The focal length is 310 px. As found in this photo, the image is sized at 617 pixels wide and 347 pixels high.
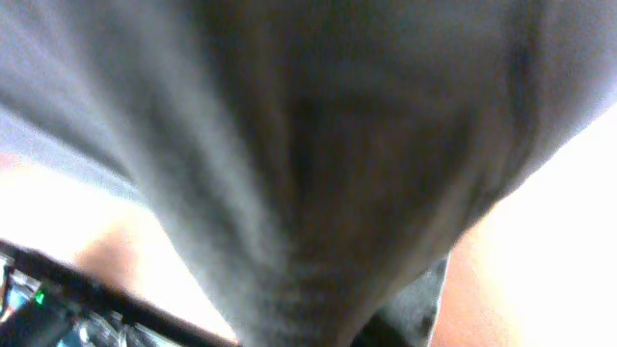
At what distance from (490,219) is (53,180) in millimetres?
279

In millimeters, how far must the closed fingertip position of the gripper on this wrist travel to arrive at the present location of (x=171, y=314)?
278

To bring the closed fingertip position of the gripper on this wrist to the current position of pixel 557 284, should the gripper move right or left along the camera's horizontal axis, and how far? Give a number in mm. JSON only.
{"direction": "right", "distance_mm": 82}

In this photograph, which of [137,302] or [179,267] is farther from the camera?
[137,302]

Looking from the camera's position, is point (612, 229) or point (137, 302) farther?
point (137, 302)

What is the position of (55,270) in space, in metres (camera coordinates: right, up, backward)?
(-0.320, -0.125, -0.396)

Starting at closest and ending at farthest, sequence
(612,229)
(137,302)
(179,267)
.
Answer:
(612,229) < (179,267) < (137,302)

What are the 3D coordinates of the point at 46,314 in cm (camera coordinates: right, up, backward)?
(-30.1, -16.5, -36.1)

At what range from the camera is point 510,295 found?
11.2 centimetres

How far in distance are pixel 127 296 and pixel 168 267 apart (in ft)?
0.508

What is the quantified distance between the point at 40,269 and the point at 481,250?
51.0 cm

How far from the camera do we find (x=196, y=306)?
0.264 m

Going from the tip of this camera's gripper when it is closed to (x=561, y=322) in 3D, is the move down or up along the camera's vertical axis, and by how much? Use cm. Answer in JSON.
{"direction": "down", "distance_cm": 1.8}

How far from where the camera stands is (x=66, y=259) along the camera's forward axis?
36.4 centimetres

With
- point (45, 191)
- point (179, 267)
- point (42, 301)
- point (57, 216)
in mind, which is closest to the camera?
point (179, 267)

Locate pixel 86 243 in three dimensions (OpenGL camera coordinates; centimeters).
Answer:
(-20.6, -6.6, -29.0)

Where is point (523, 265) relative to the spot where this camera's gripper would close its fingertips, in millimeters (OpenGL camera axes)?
(72, 4, -7)

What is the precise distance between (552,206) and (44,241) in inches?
18.18

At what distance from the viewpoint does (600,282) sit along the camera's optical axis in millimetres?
94

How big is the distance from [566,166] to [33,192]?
355 mm

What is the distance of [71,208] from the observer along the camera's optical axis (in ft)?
0.824

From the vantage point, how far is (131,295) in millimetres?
334

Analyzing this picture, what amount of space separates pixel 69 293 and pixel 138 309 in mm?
99

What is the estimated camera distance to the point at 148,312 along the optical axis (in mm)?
335

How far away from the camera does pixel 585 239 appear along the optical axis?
0.088m

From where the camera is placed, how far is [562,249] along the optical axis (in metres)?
0.093

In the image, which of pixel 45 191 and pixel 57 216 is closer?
pixel 45 191
